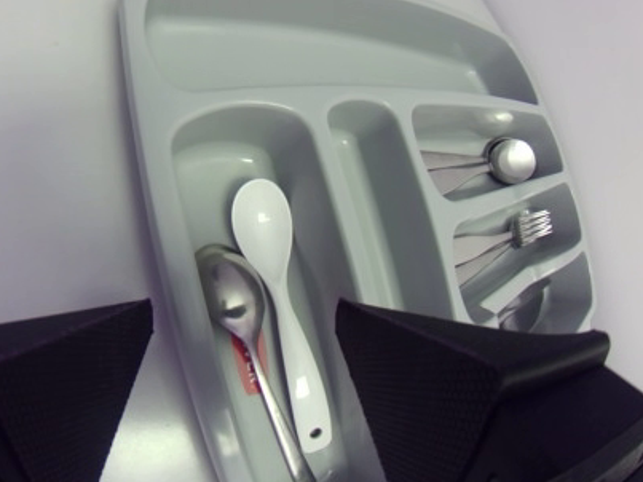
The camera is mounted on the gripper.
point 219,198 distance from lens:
0.154 m.
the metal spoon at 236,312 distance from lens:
0.144 m.
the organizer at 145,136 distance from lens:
0.112 m.
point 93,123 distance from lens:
0.131 m.
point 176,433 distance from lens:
0.128 m.
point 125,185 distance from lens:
0.135 m.
